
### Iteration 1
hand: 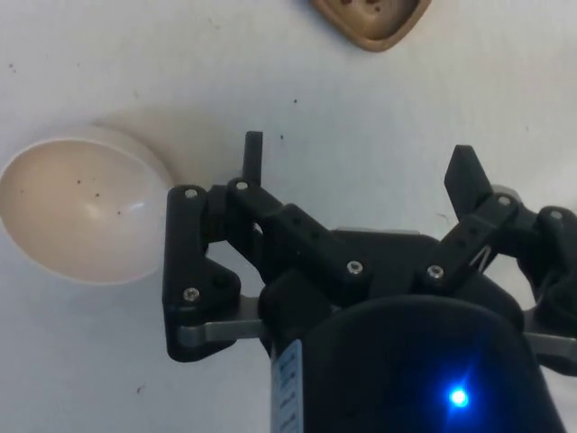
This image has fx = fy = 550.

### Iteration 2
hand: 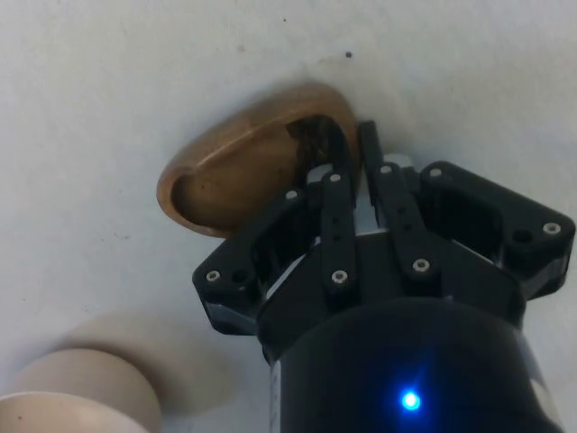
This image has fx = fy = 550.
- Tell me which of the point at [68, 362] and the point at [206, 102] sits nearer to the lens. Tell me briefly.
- I'd say the point at [206, 102].
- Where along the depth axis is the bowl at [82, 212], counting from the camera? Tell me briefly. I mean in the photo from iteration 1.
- Its depth is about 41.8 centimeters.
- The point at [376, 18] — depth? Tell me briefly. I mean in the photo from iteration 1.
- Around 34.5 centimeters.
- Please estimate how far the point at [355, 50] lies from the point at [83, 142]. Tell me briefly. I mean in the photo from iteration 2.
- About 14.4 centimeters.
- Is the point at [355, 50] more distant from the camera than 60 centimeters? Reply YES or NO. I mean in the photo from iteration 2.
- NO
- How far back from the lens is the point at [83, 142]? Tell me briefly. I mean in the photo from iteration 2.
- Depth: 28.3 centimeters.
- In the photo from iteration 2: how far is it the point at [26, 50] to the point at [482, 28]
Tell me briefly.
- It's about 20.3 centimeters.
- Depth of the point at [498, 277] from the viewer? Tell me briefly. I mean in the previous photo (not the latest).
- About 48.5 centimeters from the camera.
